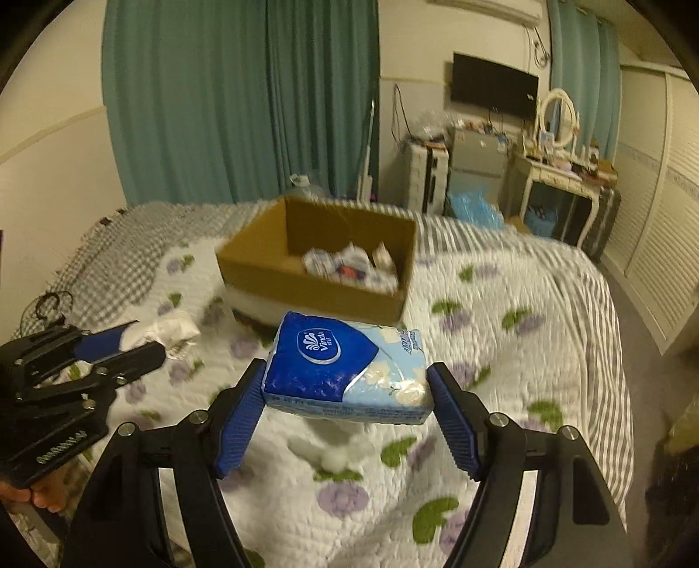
What's the spatial distance between the tissue pack at (x=328, y=367) and the box at (x=268, y=282) in cm? Answer in JSON.

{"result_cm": 19.4}

How much distance separates the camera from the tissue pack at (x=328, y=367) in cm? Answer in JSON.

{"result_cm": 10.9}

What's the depth to the box at (x=268, y=282) in cm? Answer in JSON.

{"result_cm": 28.1}

How long is the tissue pack at (x=328, y=367), measured along its longest visible side in cm? Answer in JSON.

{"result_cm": 6.9}

